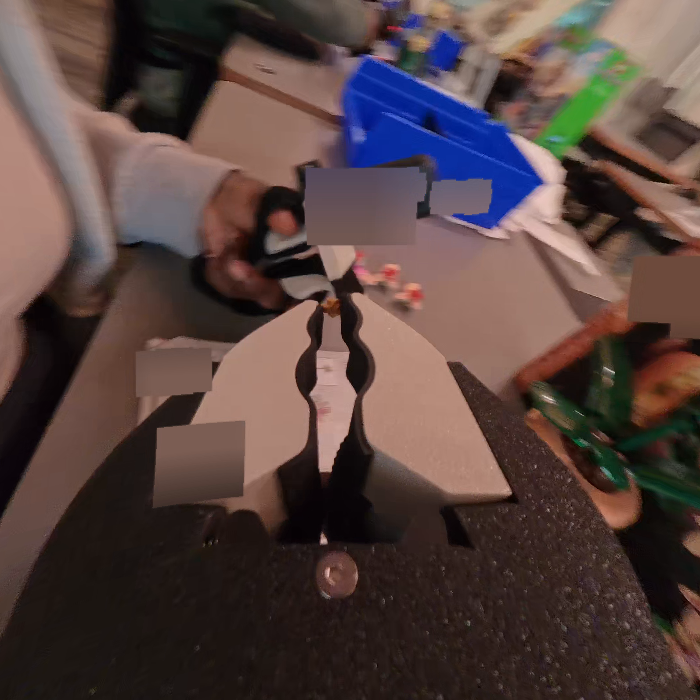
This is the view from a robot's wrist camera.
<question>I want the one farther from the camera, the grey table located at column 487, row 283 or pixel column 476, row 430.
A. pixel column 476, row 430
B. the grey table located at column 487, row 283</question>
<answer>B</answer>
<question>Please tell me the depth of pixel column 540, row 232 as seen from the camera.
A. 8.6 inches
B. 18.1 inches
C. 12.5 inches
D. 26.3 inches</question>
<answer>D</answer>
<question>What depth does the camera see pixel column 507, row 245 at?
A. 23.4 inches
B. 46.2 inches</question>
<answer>A</answer>
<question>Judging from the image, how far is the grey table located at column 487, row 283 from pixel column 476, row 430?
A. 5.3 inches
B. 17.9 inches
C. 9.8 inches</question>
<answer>B</answer>
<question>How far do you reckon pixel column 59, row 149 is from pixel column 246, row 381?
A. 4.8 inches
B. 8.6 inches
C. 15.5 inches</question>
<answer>B</answer>
